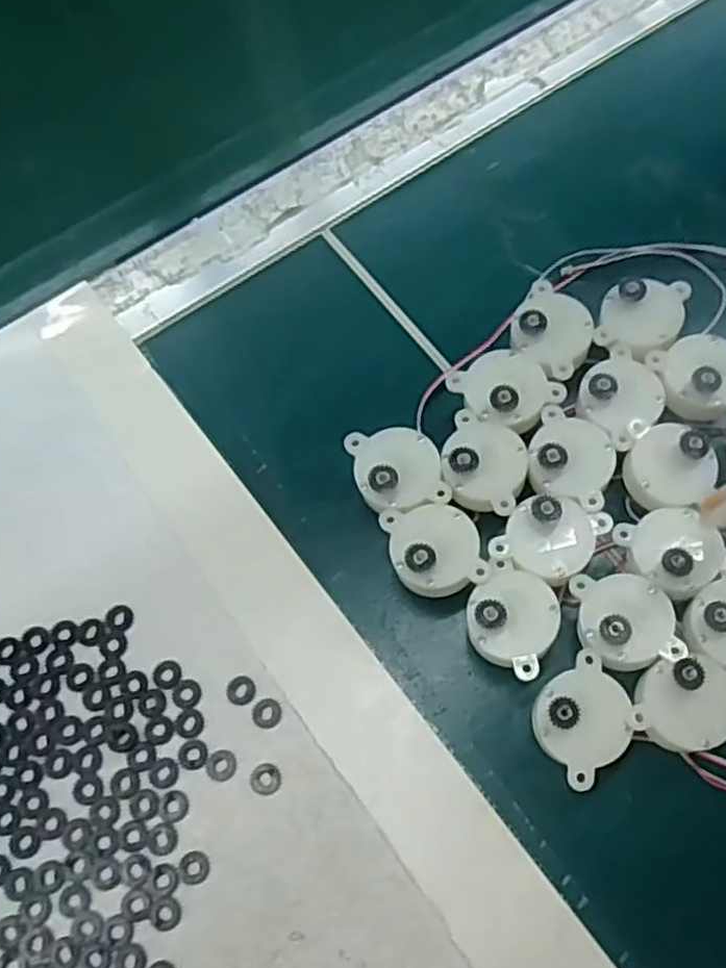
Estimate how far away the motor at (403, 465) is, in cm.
29.4
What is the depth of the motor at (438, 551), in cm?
28.3
